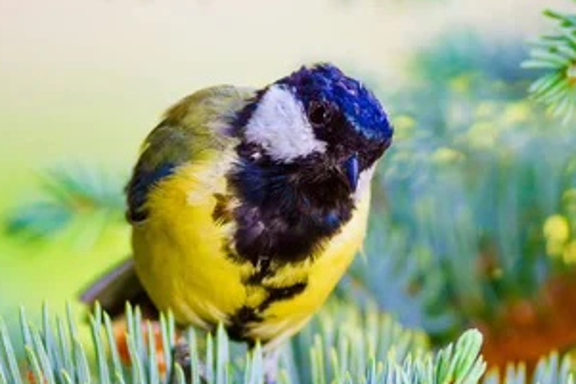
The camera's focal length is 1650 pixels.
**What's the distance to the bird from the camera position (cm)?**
41.7 cm

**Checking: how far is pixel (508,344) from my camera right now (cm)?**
40.6 cm

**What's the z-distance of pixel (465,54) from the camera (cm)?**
45.4 cm

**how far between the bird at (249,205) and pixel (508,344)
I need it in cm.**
7.3 cm

